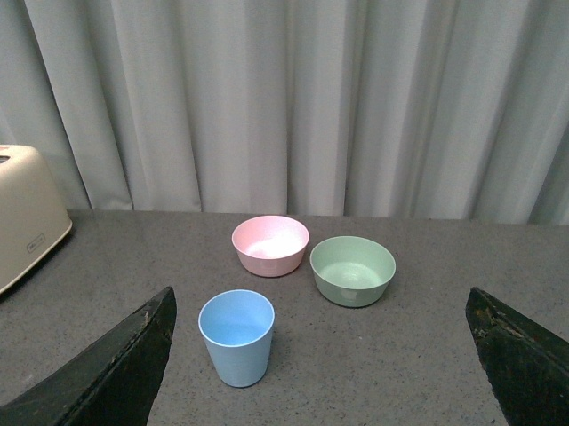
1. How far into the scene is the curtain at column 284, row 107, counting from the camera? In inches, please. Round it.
24 inches
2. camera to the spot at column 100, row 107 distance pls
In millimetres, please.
585 millimetres
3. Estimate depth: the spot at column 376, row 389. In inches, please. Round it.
15 inches
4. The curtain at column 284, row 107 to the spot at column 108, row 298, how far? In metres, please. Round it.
0.40 metres
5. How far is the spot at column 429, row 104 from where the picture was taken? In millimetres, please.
614 millimetres
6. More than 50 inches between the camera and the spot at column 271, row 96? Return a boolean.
False
